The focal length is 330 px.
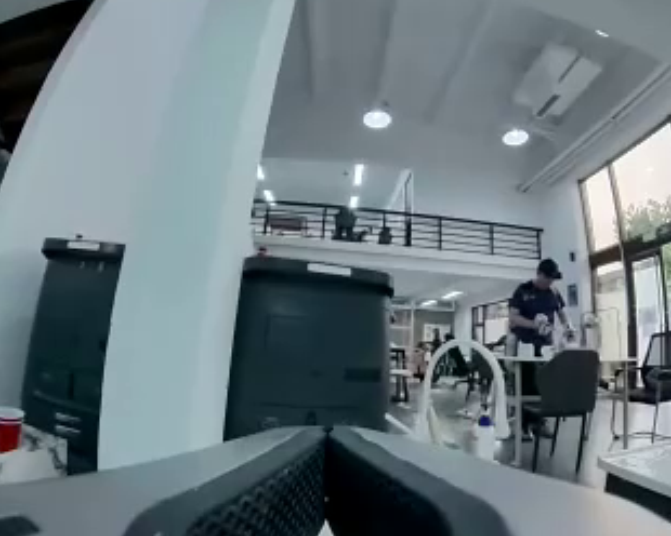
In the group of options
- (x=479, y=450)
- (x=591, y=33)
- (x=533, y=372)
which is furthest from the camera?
(x=591, y=33)

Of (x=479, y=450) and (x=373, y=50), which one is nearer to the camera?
(x=479, y=450)

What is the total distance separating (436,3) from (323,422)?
19.277ft

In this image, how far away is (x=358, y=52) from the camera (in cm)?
558.8

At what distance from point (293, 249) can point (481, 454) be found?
594.9 centimetres

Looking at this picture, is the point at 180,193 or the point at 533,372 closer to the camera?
the point at 180,193

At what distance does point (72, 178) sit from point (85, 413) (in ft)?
3.45

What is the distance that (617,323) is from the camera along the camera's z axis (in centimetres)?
473.3

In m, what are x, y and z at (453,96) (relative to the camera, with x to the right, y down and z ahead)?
(2.372, -3.447, 5.933)

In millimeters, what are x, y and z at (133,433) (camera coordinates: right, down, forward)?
(-414, 341, 562)

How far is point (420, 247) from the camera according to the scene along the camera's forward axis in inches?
271.67

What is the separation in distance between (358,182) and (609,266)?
545.6cm

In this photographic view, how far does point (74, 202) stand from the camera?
4.156 feet

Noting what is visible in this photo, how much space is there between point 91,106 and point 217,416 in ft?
5.08

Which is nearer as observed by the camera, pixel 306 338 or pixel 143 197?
pixel 143 197

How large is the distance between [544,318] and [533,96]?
4553 millimetres

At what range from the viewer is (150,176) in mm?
684

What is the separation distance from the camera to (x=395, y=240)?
7118mm

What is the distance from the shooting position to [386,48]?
533.4cm

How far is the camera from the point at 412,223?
277.62 inches

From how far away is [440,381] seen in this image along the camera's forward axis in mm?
6288

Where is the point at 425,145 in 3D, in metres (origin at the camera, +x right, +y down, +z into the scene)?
(2.047, -2.782, 7.060)

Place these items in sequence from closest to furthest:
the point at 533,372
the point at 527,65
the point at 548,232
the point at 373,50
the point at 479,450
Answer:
the point at 479,450 → the point at 533,372 → the point at 527,65 → the point at 373,50 → the point at 548,232
